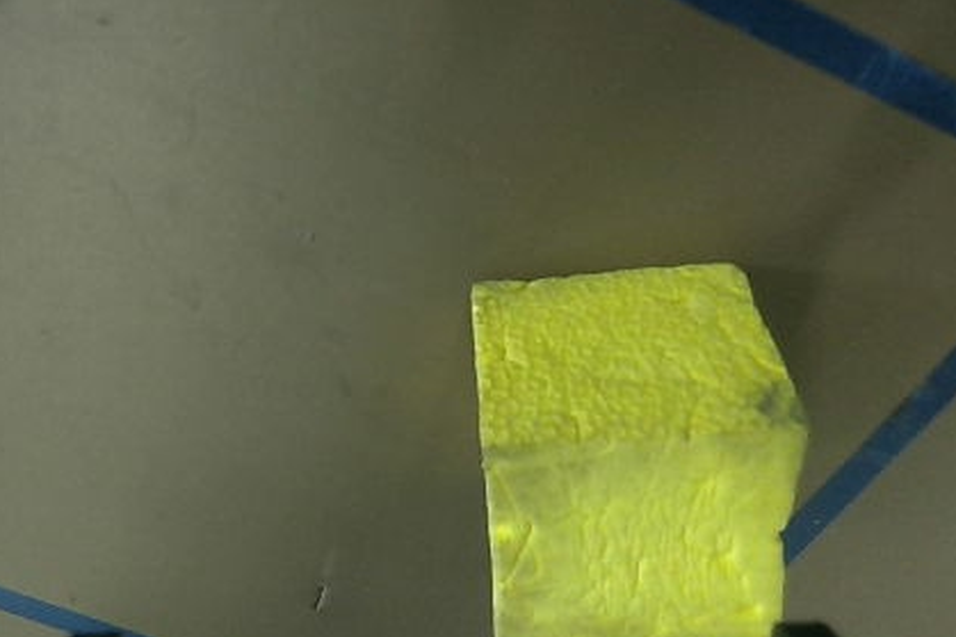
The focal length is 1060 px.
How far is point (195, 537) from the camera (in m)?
0.280
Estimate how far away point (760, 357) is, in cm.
18.8
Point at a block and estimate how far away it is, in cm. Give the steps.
Location: (635, 464)
Edge pixels: (485, 480), (804, 458)
Apparent size = √((804 - 485)² + (480 - 458)²) = 320 px
Actual size ≈ 5.4 cm
Distance = focal length × actual size / apparent size = 1060 × 5.4 / 320 = 17.9 cm
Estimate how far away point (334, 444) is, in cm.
26.0
